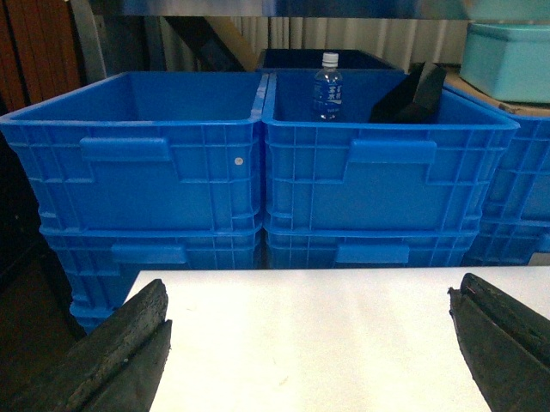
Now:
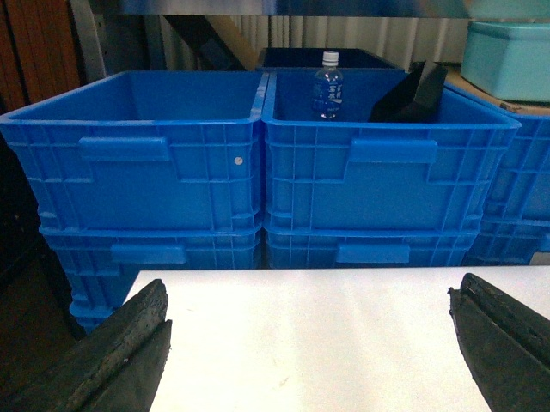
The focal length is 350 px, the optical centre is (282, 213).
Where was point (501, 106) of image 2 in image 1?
[500, 106]
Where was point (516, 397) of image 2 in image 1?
on the gripper
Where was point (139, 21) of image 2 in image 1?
[139, 22]
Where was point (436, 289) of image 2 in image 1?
[436, 289]
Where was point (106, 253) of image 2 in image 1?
[106, 253]
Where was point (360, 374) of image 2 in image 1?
[360, 374]
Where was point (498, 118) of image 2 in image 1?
[497, 118]
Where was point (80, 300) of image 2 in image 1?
[80, 301]
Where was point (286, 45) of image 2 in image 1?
[286, 47]
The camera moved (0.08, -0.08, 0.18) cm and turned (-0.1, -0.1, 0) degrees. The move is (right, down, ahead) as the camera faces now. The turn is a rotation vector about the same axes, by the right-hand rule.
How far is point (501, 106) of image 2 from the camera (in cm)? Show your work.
Match in image 1: (500, 106)
Lens distortion: small
With the camera's turn undone = (500, 106) rotated by (0.1, 0.1, 0) degrees = (501, 105)
Shift in y = 105 - 106 = -1 px, too small to triangulate
Depth by eye ≈ 50.1 cm
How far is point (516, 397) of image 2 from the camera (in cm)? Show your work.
Match in image 1: it moves with the camera, so can't triangulate
Depth by eye ≈ 8.1 cm
